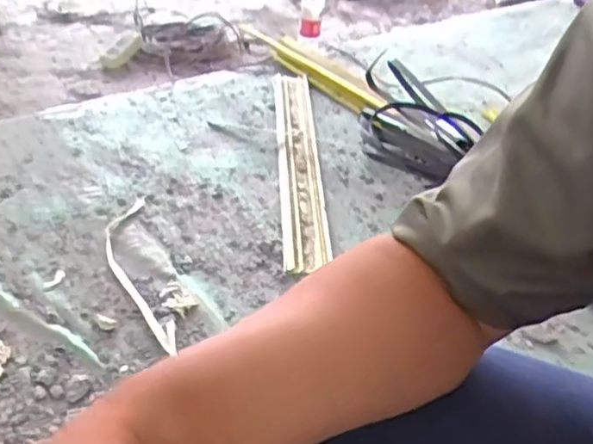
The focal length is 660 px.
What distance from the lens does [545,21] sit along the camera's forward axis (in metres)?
1.999

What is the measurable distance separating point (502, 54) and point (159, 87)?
0.923 metres

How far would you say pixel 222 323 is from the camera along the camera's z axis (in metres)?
0.979

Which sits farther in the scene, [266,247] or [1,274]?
[266,247]

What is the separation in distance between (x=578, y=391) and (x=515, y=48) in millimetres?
1599

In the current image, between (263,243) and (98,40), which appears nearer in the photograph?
(263,243)

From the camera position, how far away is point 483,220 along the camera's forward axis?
33.2 cm

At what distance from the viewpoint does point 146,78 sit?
165.8cm

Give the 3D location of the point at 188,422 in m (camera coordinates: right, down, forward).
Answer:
(-0.045, 0.084, 0.273)

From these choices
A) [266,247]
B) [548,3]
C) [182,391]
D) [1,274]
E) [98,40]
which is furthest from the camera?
[548,3]

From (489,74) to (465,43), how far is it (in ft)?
0.433

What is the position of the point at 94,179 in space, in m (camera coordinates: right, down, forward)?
(-0.388, -0.082, 1.249)

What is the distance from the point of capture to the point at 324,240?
112.7cm

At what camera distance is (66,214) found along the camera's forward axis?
1.155 m

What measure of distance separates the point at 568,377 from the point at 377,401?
15.3 centimetres

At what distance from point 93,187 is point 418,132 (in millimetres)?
659

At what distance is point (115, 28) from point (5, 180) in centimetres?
78.7

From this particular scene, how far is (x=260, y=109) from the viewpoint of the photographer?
4.828 feet

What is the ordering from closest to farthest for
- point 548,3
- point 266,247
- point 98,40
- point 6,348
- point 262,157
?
point 6,348, point 266,247, point 262,157, point 98,40, point 548,3

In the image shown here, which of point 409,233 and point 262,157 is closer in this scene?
point 409,233

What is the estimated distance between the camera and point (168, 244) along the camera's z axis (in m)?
1.103

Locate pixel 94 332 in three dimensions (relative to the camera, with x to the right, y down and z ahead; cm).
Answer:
(-28.9, 15.8, 93.0)

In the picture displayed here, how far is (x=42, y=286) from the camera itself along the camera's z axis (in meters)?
1.004
